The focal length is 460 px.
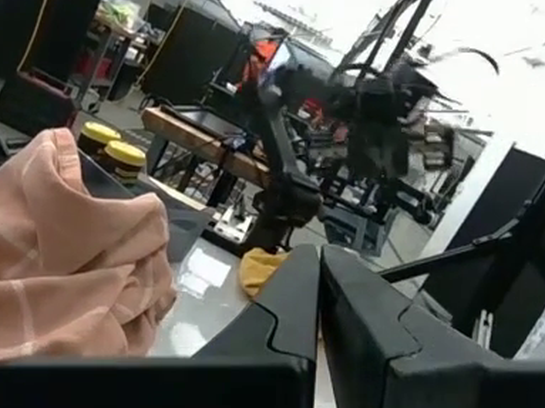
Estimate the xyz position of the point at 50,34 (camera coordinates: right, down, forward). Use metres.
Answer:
(-1.750, -1.336, 3.589)

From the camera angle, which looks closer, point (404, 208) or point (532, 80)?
point (404, 208)

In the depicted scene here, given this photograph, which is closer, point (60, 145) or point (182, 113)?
point (60, 145)

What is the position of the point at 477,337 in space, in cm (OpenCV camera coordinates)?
(32.2, 21.0, 72.4)

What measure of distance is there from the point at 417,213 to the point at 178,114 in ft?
3.584

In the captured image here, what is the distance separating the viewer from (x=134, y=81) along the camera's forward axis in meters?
4.855

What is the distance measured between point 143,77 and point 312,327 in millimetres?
5095

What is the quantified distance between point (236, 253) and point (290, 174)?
0.517 feet

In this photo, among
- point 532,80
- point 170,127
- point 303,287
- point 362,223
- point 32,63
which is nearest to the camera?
point 303,287

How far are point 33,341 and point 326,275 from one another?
27.5cm

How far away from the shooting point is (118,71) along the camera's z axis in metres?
4.797

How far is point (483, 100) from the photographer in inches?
176.03

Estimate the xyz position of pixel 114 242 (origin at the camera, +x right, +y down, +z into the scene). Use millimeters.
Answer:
(-138, 33, 405)

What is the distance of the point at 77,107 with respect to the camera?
140.34 inches

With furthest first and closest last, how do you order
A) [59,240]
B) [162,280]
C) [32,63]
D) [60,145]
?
1. [32,63]
2. [162,280]
3. [60,145]
4. [59,240]

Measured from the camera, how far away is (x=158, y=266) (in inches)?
18.48

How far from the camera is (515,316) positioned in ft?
10.258

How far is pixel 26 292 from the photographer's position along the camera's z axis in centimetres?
32.5

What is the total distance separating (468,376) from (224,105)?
304.4cm

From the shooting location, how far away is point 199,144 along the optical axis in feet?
5.883

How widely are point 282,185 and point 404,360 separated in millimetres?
674

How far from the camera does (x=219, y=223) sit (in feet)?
2.653

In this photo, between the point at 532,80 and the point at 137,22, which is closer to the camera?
the point at 532,80
